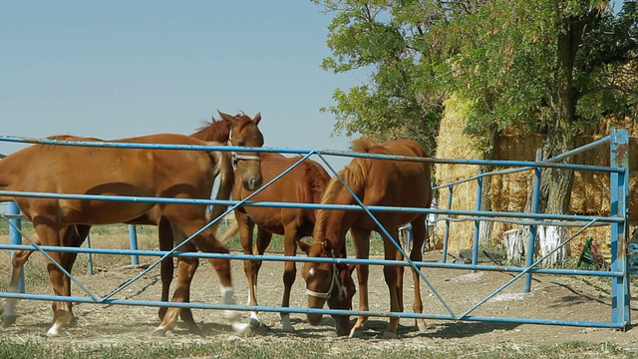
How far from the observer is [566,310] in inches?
640

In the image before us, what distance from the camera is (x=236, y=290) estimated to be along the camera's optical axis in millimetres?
21344

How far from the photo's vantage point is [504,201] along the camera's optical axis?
33.5 metres

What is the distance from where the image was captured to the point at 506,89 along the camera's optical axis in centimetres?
2630

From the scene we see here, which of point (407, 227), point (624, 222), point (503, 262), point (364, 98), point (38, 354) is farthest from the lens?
point (364, 98)

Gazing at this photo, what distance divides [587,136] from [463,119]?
348 cm

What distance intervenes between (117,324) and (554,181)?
555 inches

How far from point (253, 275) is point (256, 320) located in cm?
157

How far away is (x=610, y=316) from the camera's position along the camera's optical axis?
14961 mm

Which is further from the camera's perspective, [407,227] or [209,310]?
[407,227]

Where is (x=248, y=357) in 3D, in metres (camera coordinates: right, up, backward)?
(-0.48, -1.22, -10.73)

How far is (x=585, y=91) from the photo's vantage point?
1066 inches

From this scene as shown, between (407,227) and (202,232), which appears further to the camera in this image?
(407,227)

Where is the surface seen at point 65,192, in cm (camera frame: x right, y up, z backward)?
(-222, -12, -1366)

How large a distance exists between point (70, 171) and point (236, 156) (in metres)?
1.59

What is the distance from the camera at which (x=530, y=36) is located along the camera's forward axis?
77.9 feet

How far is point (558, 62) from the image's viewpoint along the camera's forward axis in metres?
26.1

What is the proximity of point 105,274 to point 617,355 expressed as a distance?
563 inches

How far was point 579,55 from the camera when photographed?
27.0 meters

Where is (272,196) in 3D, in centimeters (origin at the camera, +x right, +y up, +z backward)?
(-50, -19, -1681)

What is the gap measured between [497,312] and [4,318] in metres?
5.59

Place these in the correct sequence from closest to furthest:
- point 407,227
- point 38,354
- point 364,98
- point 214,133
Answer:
point 38,354
point 214,133
point 407,227
point 364,98

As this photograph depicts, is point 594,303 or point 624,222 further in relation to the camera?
point 594,303
